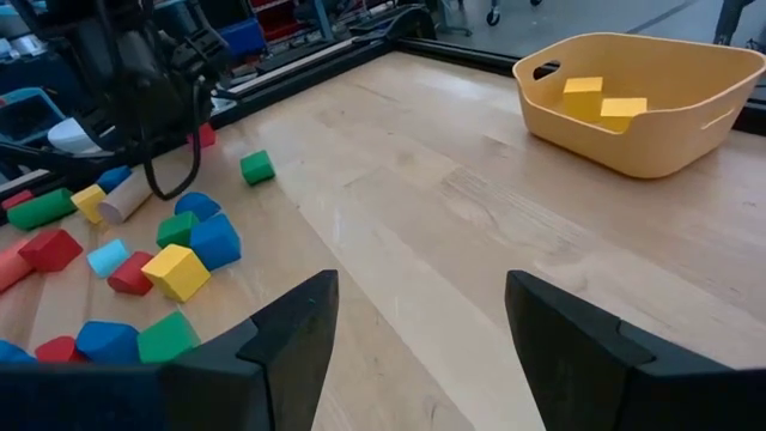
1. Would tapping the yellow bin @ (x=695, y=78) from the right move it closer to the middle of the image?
Yes
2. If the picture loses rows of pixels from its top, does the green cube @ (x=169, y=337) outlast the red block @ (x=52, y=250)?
Yes
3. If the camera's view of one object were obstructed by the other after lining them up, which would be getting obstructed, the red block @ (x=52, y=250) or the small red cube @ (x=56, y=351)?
The red block
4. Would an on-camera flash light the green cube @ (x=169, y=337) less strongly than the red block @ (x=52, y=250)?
No
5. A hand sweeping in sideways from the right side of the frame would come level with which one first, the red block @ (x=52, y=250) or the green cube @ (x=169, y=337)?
The green cube
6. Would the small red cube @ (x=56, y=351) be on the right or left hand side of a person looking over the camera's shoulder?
Left
